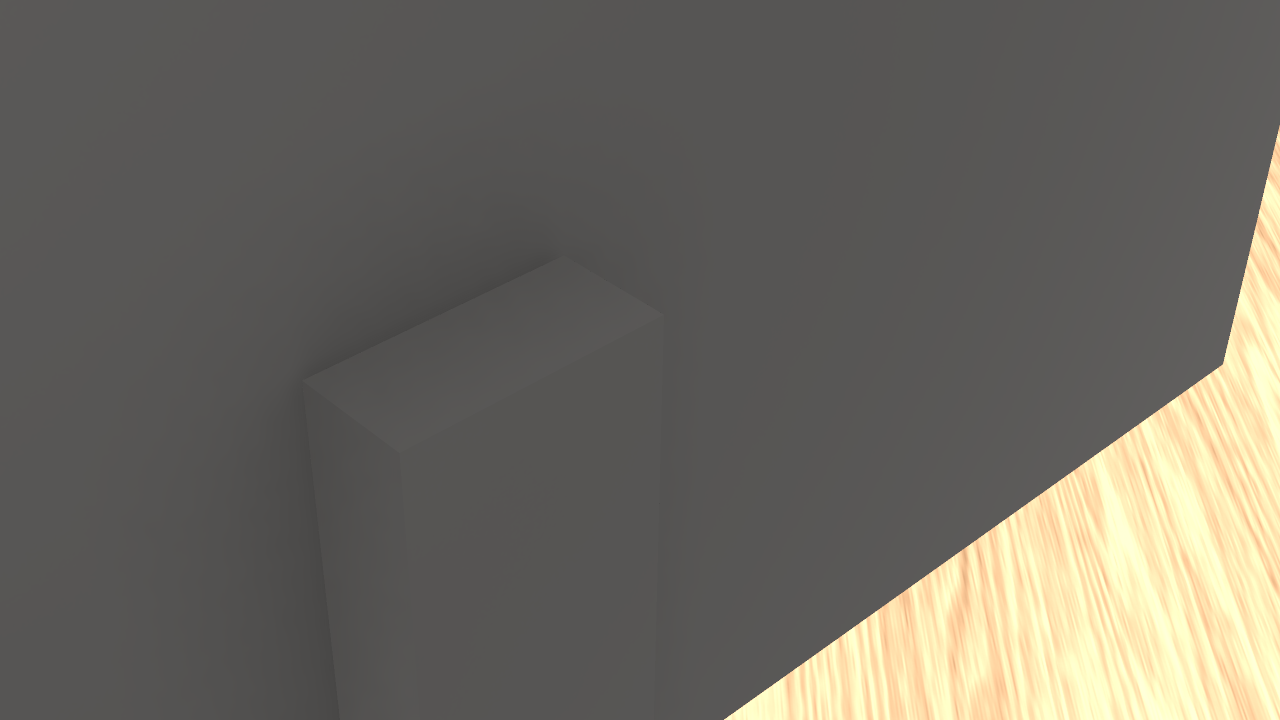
Determine whether the point at (359,316) is positioned at a distance of less than 500 mm from the camera. Return a boolean.
Answer: true
Between the point at (689,691) and the point at (1279,573), which is further from where the shot was taken?
Answer: the point at (1279,573)
From this vantage point, how far off is the point at (1255,15)?
Answer: 477 mm
How far back from the lens is the point at (1234,99)?
Answer: 489 mm
how much further is the point at (828,631) than the point at (264,295) from the cam
Answer: 176 mm
